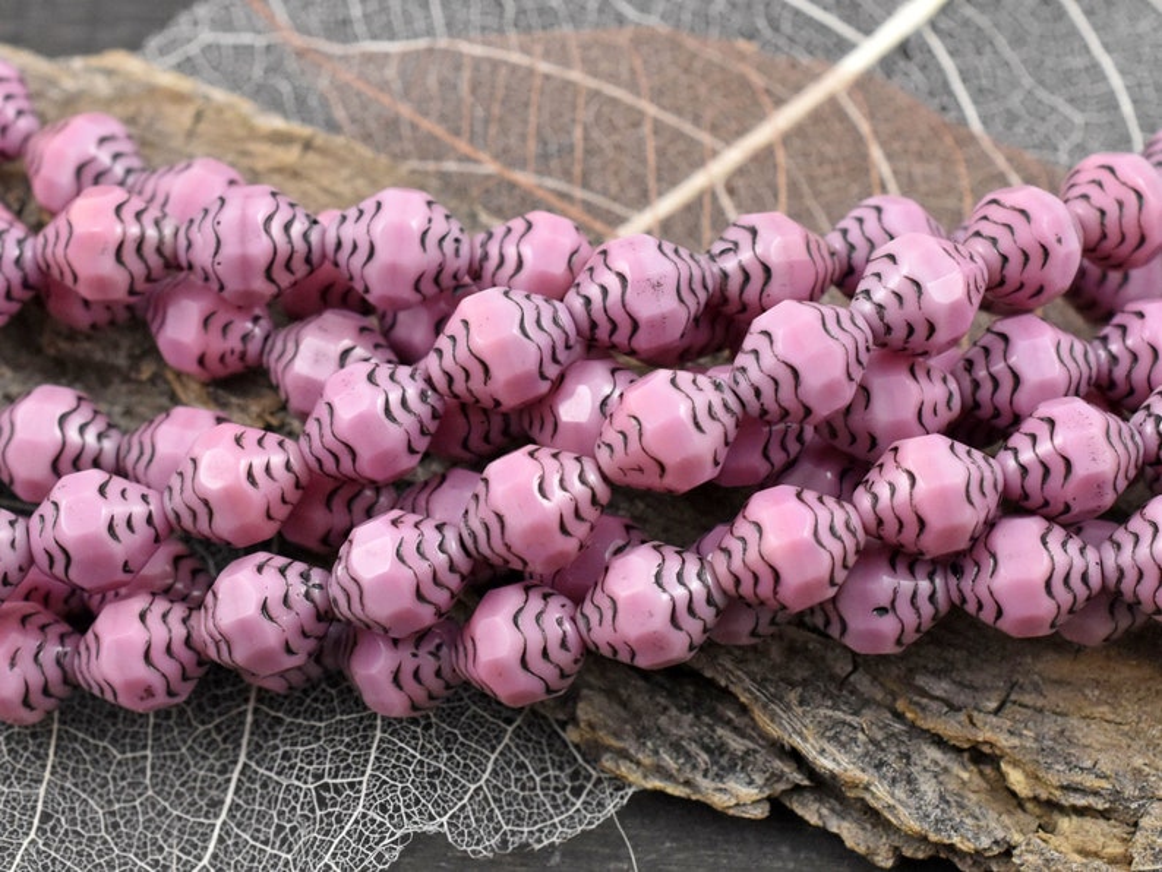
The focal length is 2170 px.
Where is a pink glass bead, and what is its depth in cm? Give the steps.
Pixel: (502, 348)
Endpoints: (429, 373), (574, 327)
Size in the image = sqrt((574 - 429)^2 + (373 - 327)^2) = 152 px
Physical size ≈ 1.1 cm
Distance = focal length * physical size / size in the image = 2170 * 1.1 / 152 = 15.7 cm
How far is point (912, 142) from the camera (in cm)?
18.0
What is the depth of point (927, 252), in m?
0.152
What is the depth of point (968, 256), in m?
0.154
